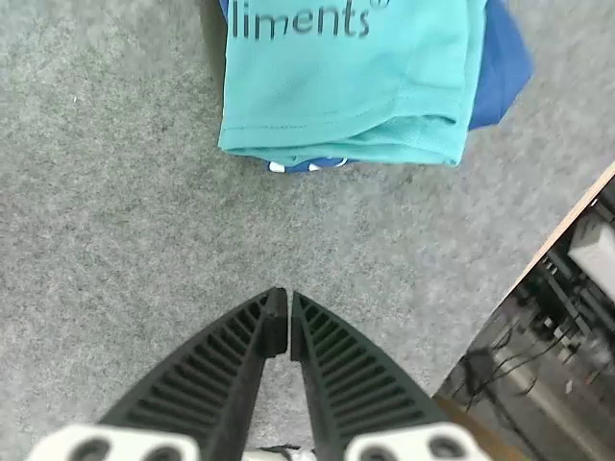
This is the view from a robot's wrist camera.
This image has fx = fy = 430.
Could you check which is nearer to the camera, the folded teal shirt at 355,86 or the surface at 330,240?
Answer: The folded teal shirt at 355,86
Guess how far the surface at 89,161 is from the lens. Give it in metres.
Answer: 0.269 metres
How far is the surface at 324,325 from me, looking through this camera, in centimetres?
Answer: 11.6 centimetres
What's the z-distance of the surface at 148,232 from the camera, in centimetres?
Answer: 27.2 centimetres
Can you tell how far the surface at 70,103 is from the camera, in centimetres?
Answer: 26.8 centimetres
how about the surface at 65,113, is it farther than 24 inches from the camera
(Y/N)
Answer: N
